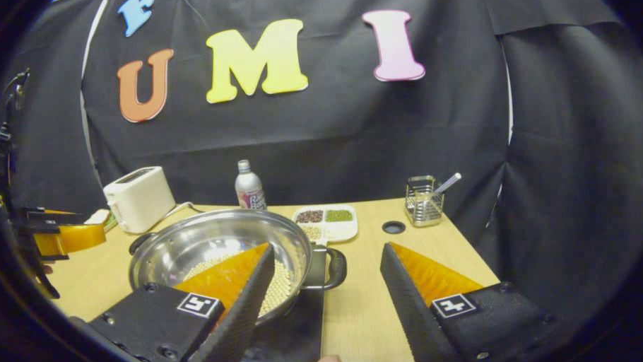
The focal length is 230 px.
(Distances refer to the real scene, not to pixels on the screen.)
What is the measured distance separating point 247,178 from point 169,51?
704 millimetres

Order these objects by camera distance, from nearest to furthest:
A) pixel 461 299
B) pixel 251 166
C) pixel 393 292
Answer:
pixel 461 299 → pixel 393 292 → pixel 251 166

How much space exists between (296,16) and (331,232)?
76.7cm

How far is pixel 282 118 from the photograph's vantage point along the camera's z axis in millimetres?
702

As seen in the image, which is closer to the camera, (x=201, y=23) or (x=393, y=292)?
(x=393, y=292)

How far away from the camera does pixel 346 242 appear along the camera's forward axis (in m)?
0.465

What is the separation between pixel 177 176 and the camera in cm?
78.0

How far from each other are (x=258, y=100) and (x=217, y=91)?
0.549 feet

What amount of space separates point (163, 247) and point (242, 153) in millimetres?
498

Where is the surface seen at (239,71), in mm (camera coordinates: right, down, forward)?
(-284, -415, 654)

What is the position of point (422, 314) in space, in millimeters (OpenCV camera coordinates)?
(39, 62, 69)

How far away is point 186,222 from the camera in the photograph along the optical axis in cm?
36.2

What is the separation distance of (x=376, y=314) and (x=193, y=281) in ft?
0.917

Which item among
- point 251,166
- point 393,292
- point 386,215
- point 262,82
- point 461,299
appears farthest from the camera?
point 251,166

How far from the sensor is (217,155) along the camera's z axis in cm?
75.4

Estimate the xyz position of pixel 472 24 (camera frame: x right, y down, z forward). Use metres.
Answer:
(0.565, -0.639, 0.499)

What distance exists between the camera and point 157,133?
0.713 metres

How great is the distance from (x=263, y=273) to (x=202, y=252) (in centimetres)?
30.5

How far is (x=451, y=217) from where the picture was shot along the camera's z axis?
2.565 ft

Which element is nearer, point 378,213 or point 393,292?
point 393,292

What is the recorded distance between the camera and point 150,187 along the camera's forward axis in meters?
0.563

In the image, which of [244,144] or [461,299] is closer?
[461,299]

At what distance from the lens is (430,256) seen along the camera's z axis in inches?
14.80
